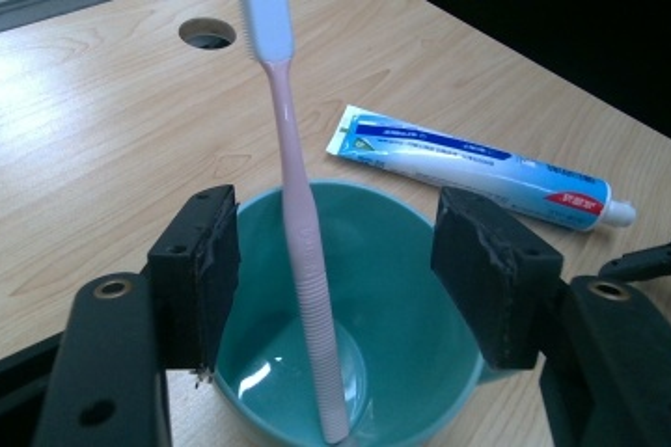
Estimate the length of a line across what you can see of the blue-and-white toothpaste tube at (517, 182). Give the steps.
Real span ≈ 21.1 cm
Endpoints: (339, 129), (635, 218)
Apparent span = √((635 - 339)² + (218 - 129)²) = 309 px
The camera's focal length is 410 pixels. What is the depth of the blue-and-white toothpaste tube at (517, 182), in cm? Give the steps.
Distance = focal length · real span / apparent span = 410 · 21.1 / 309 = 28.0 cm
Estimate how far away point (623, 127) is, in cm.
37.9
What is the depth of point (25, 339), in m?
0.19
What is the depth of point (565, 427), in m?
0.07
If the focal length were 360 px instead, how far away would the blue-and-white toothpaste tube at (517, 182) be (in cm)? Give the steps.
Distance = focal length · real span / apparent span = 360 · 21.1 / 309 = 24.6 cm
